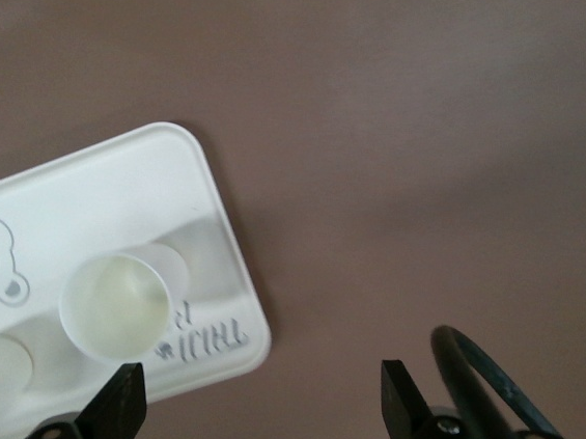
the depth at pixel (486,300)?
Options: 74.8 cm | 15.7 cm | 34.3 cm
34.3 cm

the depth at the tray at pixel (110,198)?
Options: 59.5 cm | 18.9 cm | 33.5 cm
33.5 cm

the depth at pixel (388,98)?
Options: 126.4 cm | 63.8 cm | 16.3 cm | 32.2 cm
32.2 cm

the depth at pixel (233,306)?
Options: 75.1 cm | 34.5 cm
34.5 cm

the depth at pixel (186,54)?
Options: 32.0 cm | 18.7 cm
32.0 cm

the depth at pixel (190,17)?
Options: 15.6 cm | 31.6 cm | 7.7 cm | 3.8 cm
31.6 cm

